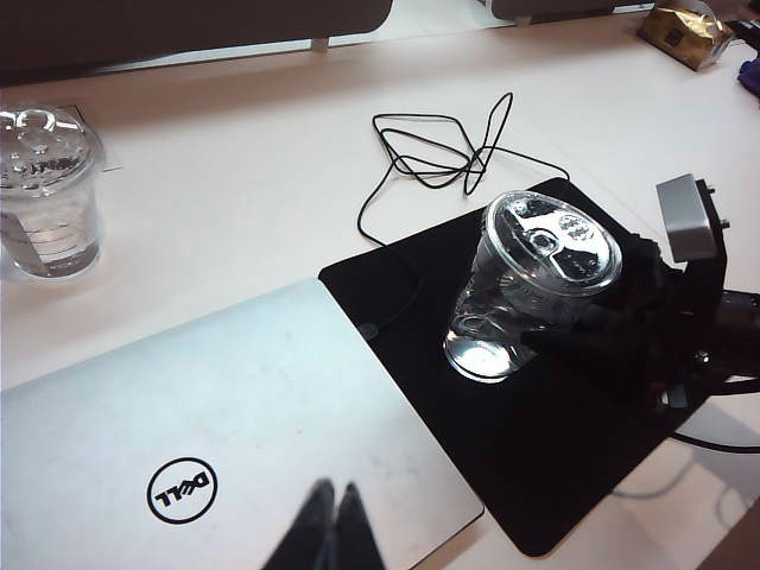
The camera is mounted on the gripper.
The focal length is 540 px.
Q: To bring the laptop at (175, 450) over to the cup at (544, 258), does the robot need to move it down or up in the image?
A: up
Q: Does the cup at (544, 258) measure narrower than 4 cm?
A: nope
Q: Toward which side of the frame must the laptop at (175, 450) be moved to get to the cup at (544, 258)? Say left or right.
A: right
